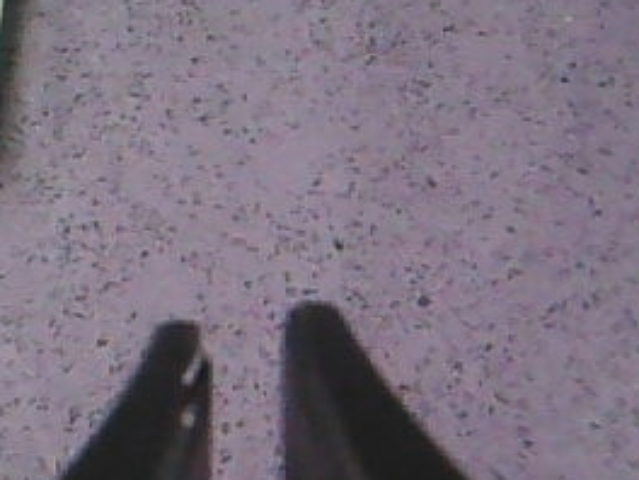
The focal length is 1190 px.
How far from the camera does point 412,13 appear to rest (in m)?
0.367

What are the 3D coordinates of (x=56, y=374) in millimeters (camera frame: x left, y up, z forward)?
(65, -33, 300)

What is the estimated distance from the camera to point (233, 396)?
0.984ft

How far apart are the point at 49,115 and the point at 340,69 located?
0.087m

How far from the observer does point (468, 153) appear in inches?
13.40

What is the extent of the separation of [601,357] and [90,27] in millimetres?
175

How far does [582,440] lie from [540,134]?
0.294 ft

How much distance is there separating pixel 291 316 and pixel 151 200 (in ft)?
0.176

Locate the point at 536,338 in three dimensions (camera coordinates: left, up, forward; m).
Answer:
(-0.054, -0.024, 0.312)

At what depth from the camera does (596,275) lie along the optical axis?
322 millimetres

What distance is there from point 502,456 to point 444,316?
0.125 feet

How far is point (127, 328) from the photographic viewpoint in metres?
0.307

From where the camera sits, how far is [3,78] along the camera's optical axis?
34.7 centimetres

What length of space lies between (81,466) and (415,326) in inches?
8.94

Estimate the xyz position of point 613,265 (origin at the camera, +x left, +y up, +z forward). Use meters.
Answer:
(-0.077, -0.006, 0.324)

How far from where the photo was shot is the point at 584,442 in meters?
0.299

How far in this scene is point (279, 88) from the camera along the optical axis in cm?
35.0

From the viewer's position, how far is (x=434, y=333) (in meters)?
0.311
